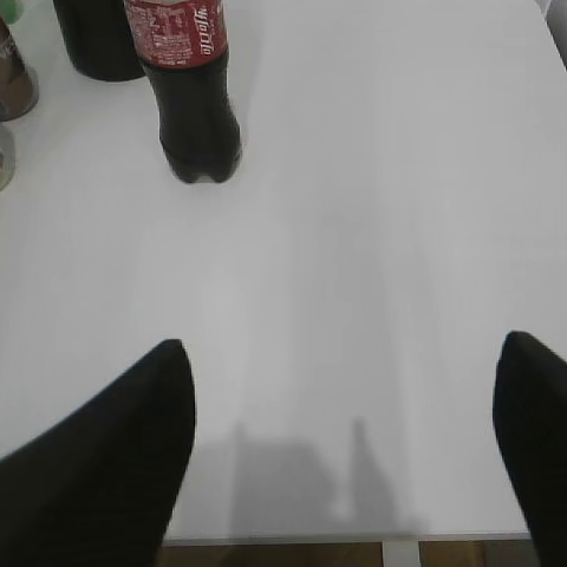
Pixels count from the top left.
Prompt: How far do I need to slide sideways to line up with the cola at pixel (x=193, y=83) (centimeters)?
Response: Relative to the jaws, the side-to-side position of the cola at pixel (x=193, y=83) is 9.7 cm left.

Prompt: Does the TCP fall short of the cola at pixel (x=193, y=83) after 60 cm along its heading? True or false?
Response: False

